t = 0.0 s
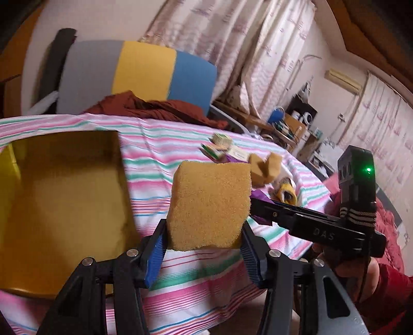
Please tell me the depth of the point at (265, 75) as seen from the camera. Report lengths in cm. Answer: 132 cm
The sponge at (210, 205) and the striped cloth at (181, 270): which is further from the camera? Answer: the striped cloth
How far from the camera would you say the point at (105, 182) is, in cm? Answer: 22 cm
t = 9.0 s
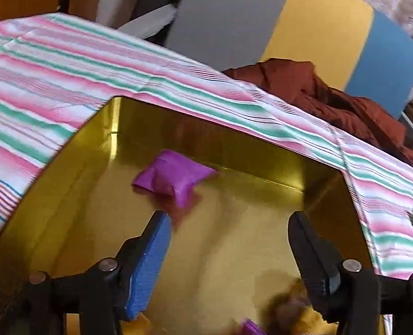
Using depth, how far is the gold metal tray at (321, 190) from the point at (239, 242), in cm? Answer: 13 cm
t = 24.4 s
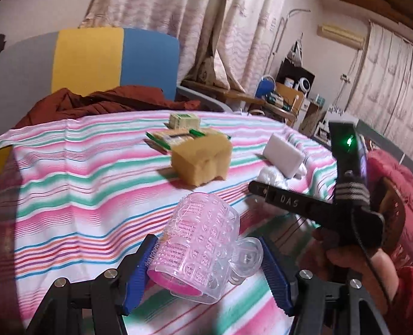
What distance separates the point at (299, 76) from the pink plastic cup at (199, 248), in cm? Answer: 278 cm
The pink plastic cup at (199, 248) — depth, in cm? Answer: 9 cm
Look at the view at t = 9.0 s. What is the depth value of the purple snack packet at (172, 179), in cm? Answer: 22 cm
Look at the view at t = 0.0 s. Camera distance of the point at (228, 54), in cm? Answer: 103 cm
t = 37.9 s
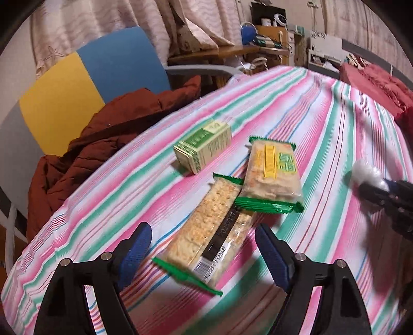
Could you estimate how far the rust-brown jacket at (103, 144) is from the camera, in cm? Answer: 31 cm
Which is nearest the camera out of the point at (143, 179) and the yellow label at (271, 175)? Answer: the yellow label at (271, 175)
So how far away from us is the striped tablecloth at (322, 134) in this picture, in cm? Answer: 19 cm
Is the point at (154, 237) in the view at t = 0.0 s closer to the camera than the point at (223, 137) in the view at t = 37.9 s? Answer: yes
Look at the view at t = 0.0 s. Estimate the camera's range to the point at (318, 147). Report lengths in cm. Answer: 247 cm
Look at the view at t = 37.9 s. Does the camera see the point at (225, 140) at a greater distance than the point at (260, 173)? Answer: yes
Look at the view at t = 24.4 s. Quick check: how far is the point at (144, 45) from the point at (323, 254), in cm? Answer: 115 cm
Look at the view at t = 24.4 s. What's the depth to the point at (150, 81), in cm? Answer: 95 cm
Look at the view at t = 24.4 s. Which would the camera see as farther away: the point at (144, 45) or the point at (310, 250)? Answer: the point at (144, 45)
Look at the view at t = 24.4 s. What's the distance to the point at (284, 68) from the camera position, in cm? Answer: 211 cm
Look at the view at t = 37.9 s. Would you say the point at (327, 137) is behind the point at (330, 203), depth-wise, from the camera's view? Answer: yes
